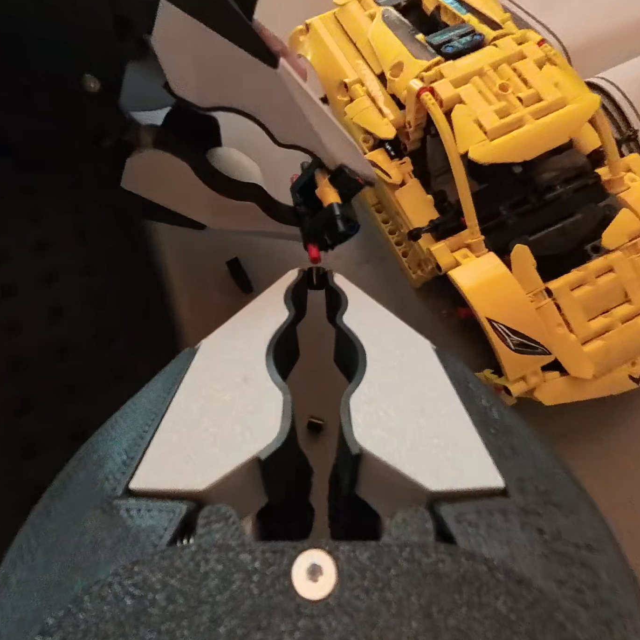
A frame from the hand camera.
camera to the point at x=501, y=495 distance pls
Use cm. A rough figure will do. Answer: 6
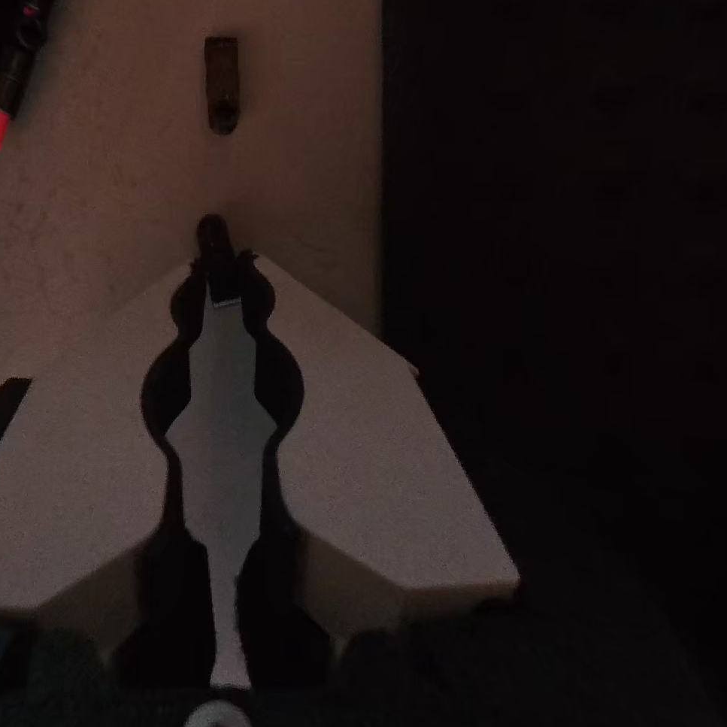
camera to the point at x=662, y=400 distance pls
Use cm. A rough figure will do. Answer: 17
